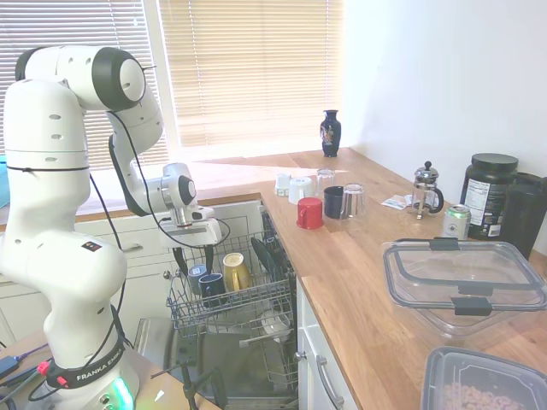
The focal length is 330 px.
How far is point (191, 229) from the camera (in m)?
1.02
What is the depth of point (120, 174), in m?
0.83
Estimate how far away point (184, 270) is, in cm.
106.7
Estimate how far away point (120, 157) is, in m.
0.79
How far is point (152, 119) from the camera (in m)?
0.73
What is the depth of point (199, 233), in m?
1.02
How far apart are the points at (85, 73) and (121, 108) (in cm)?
7.4
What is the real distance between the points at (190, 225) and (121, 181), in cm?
24.6
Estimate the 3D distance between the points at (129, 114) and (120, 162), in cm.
15.9
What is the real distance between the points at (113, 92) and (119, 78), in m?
0.03
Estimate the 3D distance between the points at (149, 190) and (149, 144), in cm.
17.1
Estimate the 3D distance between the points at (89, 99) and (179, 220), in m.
0.49
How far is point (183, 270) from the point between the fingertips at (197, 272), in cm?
4.7
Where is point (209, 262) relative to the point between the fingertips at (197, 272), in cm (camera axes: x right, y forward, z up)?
4.3, -2.6, 3.7
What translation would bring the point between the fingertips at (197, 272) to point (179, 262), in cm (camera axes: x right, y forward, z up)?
-5.7, -0.1, 3.3
